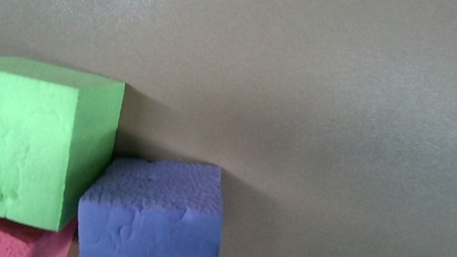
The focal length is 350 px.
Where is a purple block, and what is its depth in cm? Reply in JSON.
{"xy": [150, 217], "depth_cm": 14.1}
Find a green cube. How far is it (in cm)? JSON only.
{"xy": [22, 129], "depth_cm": 13.5}
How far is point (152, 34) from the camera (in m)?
0.178
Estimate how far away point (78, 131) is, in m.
0.139
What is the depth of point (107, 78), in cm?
18.4
